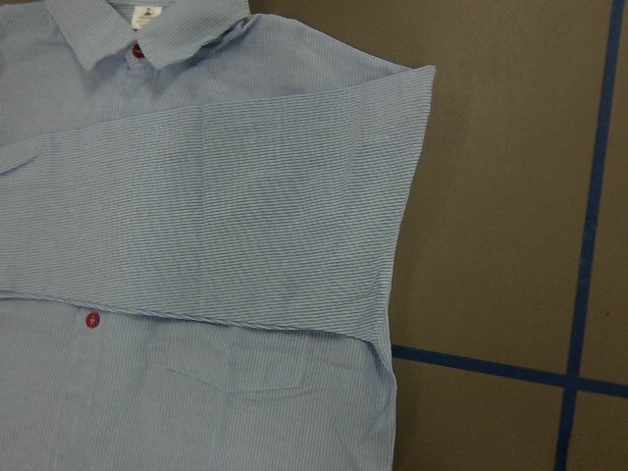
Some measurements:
Suppose each object is pasted where the other one was. Is the red button located at (92, 321) now to the left or right of the chest pocket located at (234, 358)?
Answer:
right
Suppose something hits the red button located at (92, 321) on the side opposite the chest pocket located at (234, 358). Does the red button located at (92, 321) move right or left in the image?
Answer:
right
To retreat from the shirt located at (208, 162), should a gripper at the image's centre head right or left in the picture?
Answer:
right
